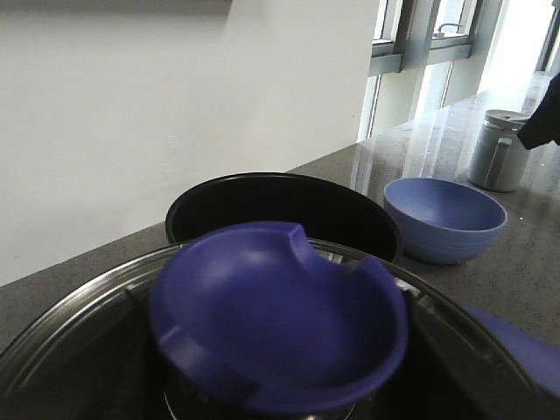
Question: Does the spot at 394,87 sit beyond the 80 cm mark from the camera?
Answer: yes

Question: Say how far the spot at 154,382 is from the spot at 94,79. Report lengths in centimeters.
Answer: roughly 39.0 cm

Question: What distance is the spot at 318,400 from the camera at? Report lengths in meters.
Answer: roughly 0.083 m

